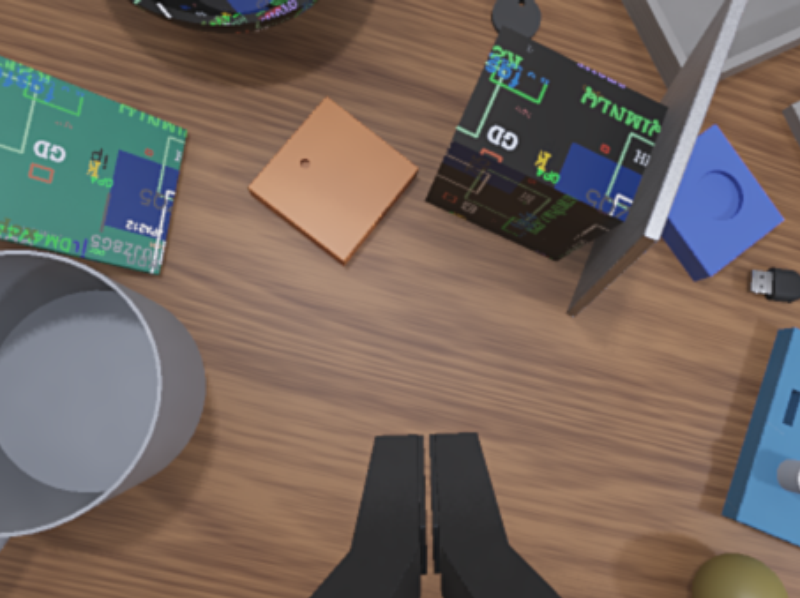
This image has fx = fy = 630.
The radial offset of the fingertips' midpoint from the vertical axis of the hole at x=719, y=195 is 212 mm.
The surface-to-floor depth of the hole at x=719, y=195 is 4 mm.
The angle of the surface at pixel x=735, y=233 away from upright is 90 deg.
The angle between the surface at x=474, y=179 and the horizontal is 90 deg.
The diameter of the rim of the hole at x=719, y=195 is 27 mm.
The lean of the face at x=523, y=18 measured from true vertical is 90 deg.
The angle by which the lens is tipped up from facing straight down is 10 deg.
